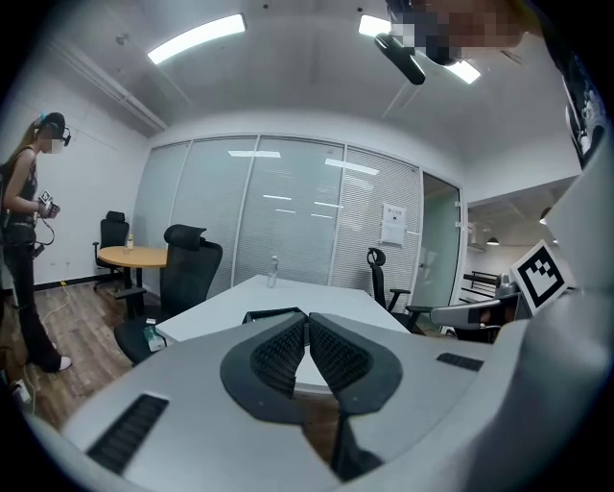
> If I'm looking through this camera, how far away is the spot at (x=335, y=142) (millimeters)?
Maybe 1559 mm.
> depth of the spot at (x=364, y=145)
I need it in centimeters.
Approximately 155.0 cm.
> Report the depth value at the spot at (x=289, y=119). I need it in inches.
The depth is 62.3 in.
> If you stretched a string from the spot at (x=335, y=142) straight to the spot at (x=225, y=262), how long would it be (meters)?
roughly 1.961 m
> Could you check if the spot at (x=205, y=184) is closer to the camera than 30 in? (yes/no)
no
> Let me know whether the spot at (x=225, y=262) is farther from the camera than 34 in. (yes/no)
yes
